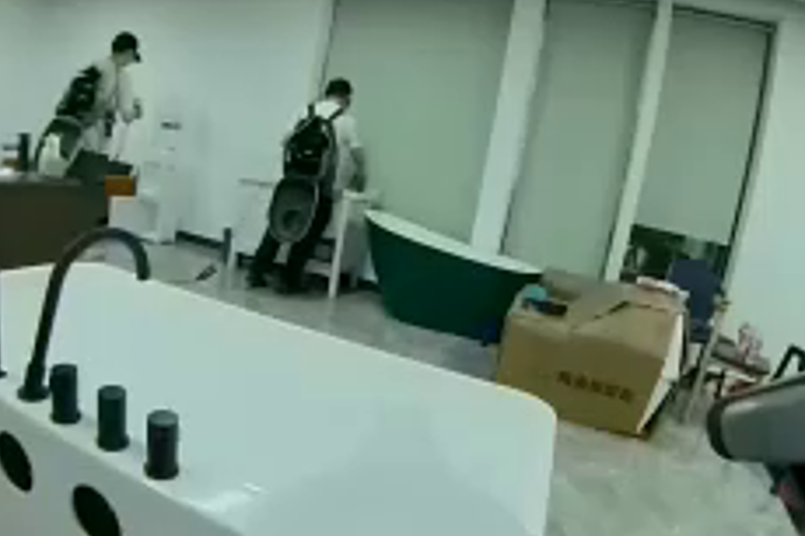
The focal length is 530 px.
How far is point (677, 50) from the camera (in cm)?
325.0
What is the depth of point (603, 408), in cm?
230.9
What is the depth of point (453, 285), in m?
3.359
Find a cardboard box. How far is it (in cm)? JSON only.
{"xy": [603, 359], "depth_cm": 226.0}
